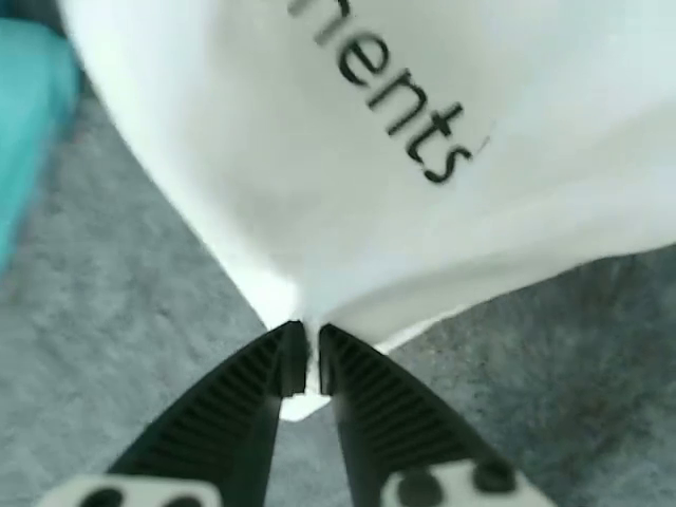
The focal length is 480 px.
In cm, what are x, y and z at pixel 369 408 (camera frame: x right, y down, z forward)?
(0.8, 3.2, 9.8)

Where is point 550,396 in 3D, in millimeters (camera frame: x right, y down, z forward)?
(79, 52, 173)

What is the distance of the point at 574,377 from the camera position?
0.554 ft

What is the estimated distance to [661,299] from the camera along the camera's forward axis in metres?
0.154

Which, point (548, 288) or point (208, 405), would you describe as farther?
point (548, 288)

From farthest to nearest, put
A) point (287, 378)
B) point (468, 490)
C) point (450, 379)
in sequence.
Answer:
1. point (450, 379)
2. point (287, 378)
3. point (468, 490)

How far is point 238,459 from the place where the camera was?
85 millimetres

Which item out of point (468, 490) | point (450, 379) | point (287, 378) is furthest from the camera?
point (450, 379)

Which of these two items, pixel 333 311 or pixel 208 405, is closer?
pixel 208 405

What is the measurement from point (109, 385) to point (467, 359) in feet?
0.445

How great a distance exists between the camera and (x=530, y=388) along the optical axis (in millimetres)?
171

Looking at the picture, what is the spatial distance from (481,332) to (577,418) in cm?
5.5

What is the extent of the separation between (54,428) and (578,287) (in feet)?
0.673

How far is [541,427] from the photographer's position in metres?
0.179

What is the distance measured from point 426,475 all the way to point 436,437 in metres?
0.013

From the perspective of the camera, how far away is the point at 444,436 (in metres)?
0.087

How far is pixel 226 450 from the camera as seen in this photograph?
8.7cm

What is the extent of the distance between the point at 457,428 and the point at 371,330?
2.32 inches

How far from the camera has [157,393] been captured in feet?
0.619

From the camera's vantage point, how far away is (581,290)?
15.3 centimetres

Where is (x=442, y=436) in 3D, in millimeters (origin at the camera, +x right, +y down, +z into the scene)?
(21, 34, 87)

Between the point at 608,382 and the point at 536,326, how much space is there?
3.8 cm
